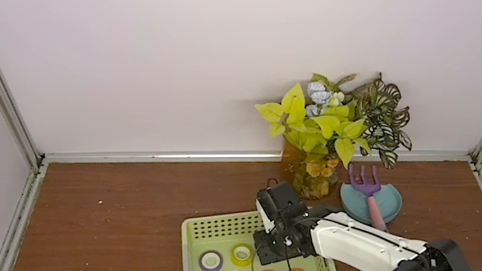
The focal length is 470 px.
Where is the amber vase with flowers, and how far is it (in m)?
(320, 124), 0.931 m
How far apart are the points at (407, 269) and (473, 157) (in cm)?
84.2
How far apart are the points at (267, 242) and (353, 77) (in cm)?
42.0
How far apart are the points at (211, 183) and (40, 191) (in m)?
0.432
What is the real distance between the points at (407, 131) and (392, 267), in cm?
50.2
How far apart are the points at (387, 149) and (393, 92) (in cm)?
11.8
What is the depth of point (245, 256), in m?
1.023
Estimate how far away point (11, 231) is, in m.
1.160
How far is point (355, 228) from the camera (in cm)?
68.3
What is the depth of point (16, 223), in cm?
116.9
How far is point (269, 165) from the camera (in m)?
1.218
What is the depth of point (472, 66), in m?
1.061
